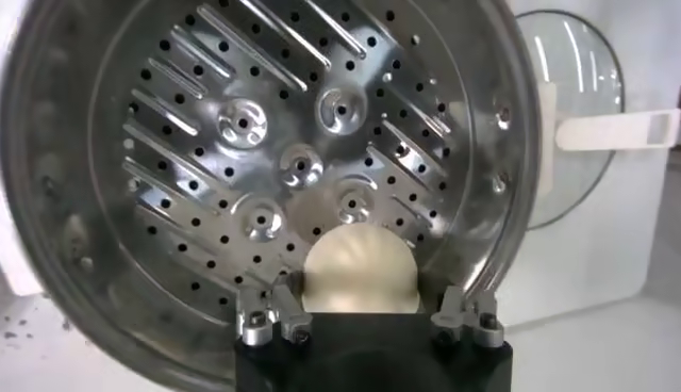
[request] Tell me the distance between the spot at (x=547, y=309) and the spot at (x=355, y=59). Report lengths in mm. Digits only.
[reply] 534
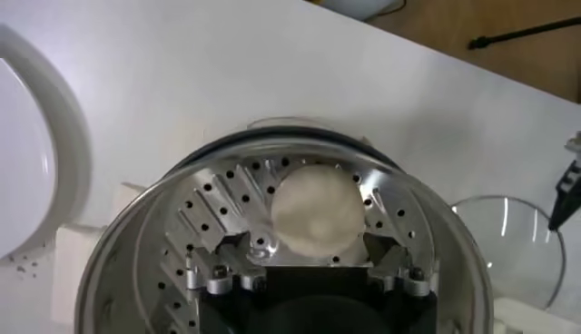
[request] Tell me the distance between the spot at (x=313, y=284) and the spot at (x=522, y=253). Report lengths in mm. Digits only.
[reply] 491
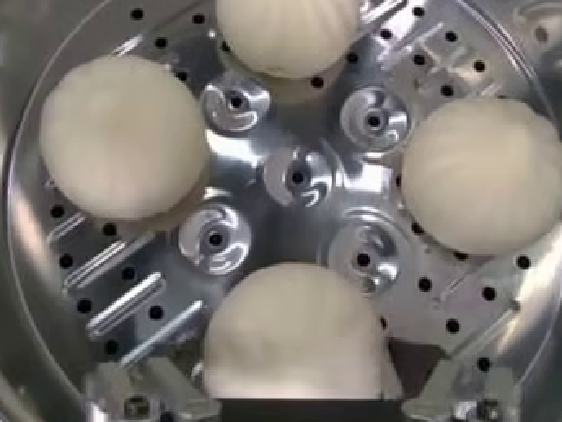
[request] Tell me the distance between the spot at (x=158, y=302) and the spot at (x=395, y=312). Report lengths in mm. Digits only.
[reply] 112
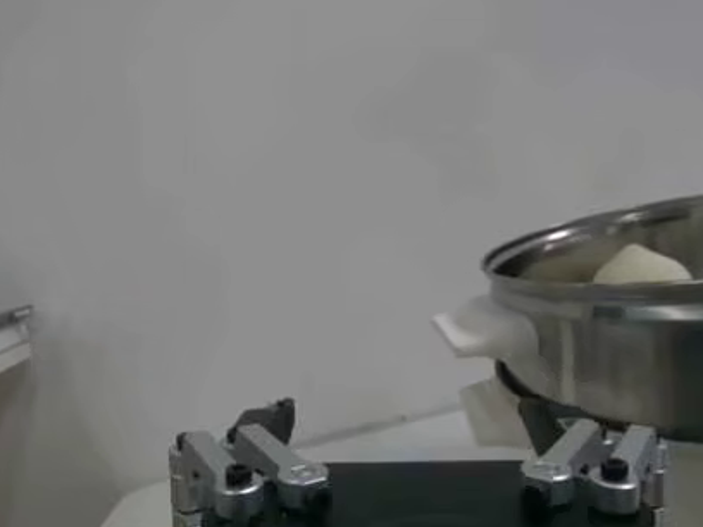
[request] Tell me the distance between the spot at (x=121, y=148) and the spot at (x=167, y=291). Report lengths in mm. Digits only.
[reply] 172
